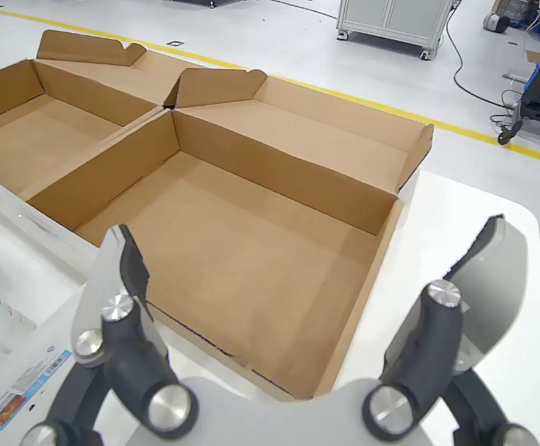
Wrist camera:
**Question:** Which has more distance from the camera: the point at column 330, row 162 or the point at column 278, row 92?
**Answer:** That would be the point at column 278, row 92.

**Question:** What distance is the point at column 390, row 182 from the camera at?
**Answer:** That's 34.1 cm.

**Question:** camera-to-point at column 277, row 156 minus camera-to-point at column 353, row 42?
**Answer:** Looks like -235.9 cm.

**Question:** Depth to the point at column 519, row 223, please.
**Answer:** Somewhere near 38.6 cm.

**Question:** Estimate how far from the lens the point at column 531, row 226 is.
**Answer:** 38.0 cm.

